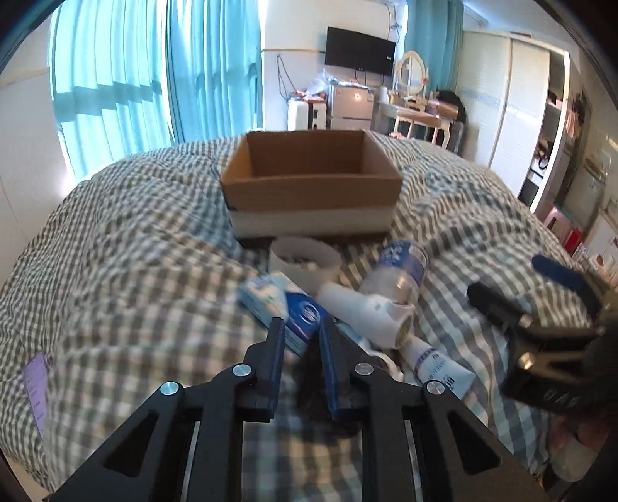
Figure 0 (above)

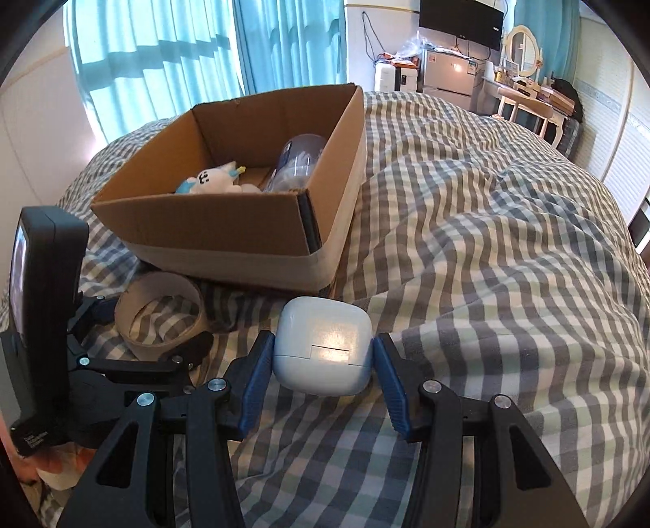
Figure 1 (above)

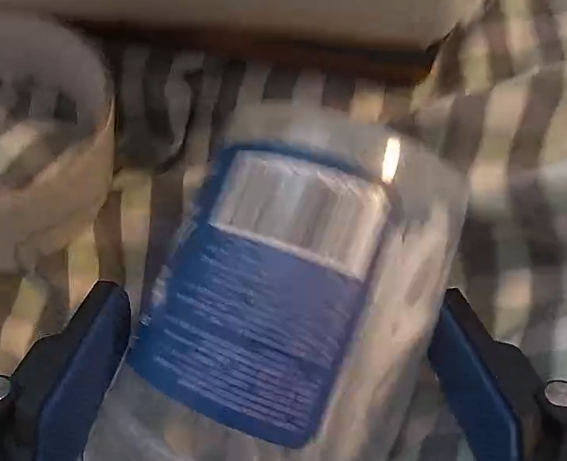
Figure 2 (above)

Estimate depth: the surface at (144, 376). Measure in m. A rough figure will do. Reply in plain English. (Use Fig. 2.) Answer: The surface at (144, 376) sits about 0.09 m away.
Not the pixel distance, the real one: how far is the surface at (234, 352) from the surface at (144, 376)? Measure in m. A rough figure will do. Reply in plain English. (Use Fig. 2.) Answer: I get 0.02 m.
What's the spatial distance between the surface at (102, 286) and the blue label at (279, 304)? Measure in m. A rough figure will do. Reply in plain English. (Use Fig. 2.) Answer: ~0.05 m
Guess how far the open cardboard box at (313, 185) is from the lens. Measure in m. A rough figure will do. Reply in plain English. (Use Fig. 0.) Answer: Roughly 0.26 m.
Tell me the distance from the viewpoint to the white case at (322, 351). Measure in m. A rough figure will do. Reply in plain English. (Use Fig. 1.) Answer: It's roughly 0.11 m from the lens.
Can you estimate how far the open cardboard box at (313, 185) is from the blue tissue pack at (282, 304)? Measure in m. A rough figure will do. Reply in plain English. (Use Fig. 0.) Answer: I'd say 0.14 m.
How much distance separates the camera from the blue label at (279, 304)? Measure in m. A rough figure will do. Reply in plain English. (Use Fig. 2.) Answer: It's about 0.09 m away.
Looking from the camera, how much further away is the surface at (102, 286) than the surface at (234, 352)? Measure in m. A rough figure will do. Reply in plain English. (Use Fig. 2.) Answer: It's 0.02 m deeper.
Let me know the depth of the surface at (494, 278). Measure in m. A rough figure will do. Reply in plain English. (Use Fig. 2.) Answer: That's 0.12 m.
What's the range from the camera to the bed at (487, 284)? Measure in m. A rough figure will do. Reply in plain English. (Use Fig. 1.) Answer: Maybe 0.14 m.
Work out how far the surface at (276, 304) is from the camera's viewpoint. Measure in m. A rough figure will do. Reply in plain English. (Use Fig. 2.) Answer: Estimated at 0.09 m.
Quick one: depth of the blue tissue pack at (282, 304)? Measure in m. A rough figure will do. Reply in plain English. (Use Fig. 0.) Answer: I'd say 0.19 m.
